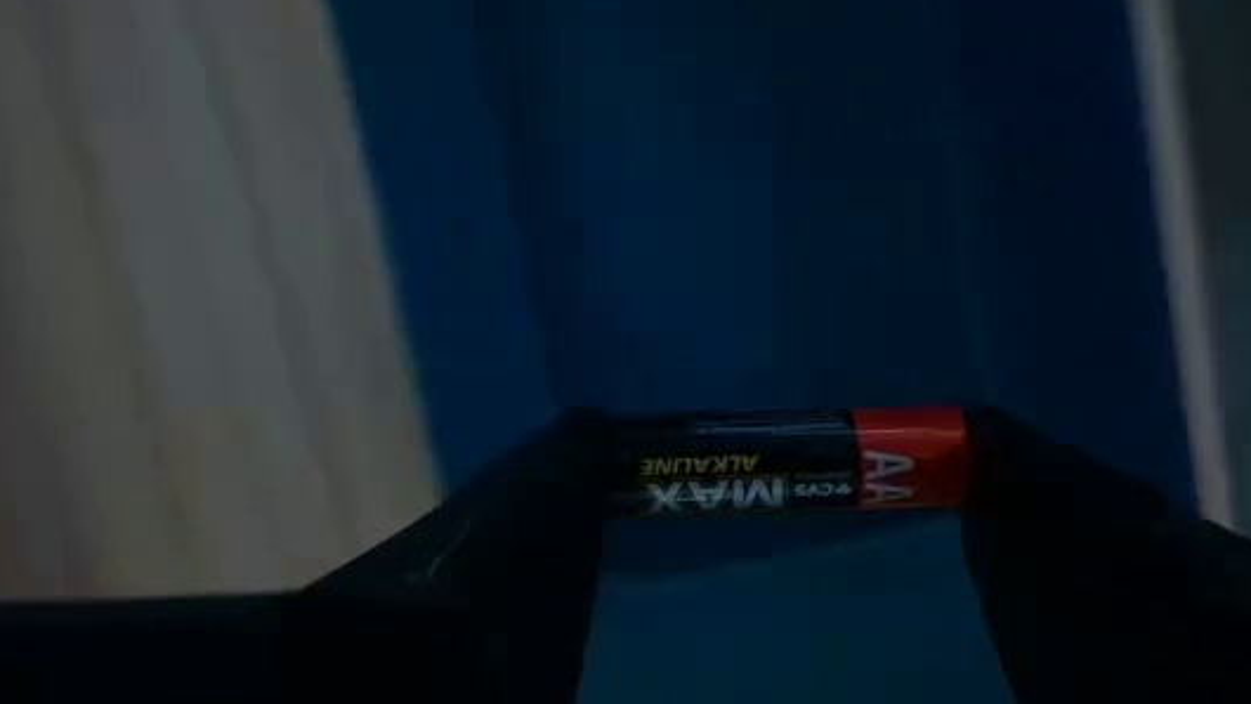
The physical length of the battery comes to roughly 0.044 meters.
Measured across, the battery comes to 0.012 meters.
